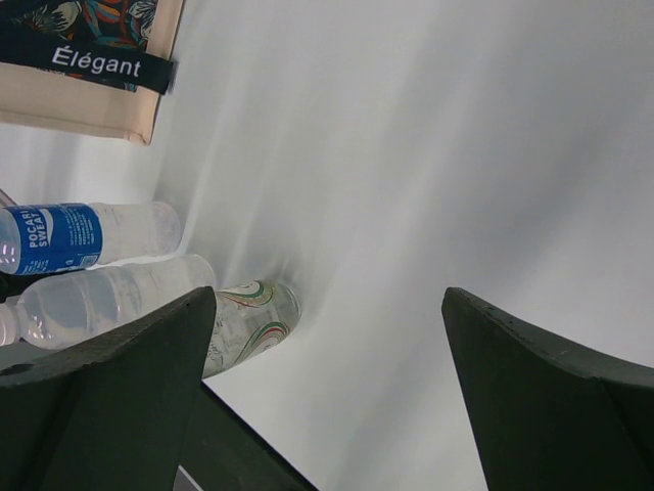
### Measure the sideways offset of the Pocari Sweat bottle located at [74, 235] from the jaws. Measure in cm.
23.5 cm left

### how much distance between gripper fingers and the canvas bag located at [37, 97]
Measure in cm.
Roughly 41.3 cm

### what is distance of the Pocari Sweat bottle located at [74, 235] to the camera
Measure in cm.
Roughly 36.3 cm

